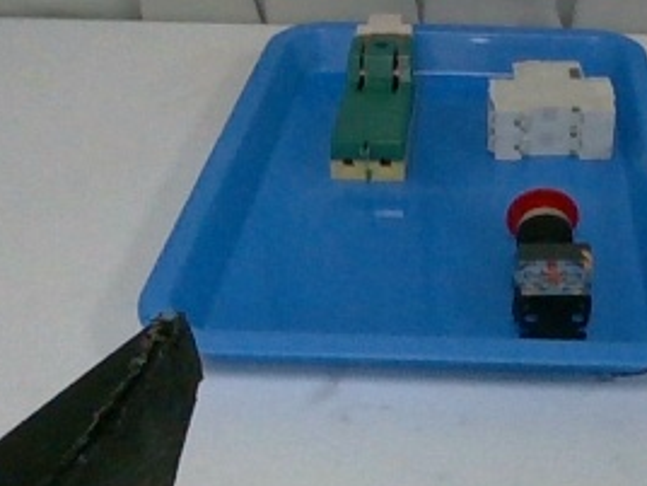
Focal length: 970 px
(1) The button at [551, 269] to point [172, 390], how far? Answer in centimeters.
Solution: 37.0 centimeters
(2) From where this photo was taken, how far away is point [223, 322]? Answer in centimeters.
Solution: 49.6 centimeters
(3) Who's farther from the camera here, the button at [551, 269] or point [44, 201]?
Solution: Point [44, 201]
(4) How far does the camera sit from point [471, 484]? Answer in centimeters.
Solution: 40.9 centimeters
